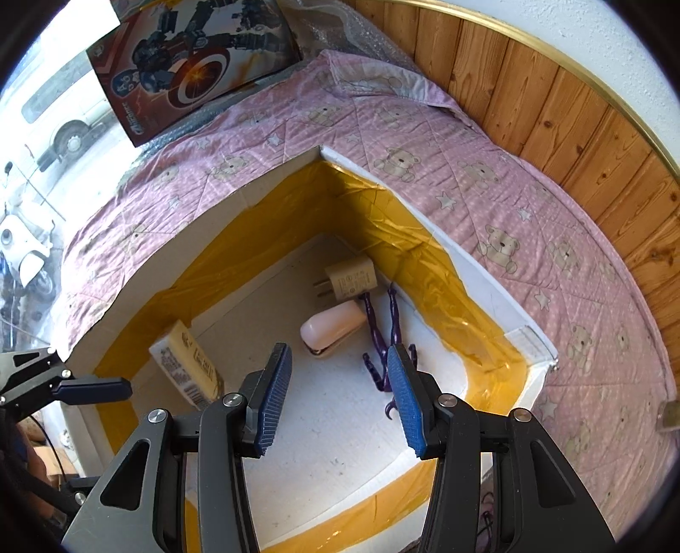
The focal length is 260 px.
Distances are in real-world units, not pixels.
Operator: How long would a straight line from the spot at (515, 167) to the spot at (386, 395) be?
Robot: 41.3 cm.
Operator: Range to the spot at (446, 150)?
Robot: 34.8 cm.
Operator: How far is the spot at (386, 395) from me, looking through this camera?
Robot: 21.6 cm.
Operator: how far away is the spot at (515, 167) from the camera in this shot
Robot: 33.9 cm.
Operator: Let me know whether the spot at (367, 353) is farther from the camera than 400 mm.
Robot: Nope.
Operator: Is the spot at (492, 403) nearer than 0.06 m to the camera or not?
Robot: Nope.
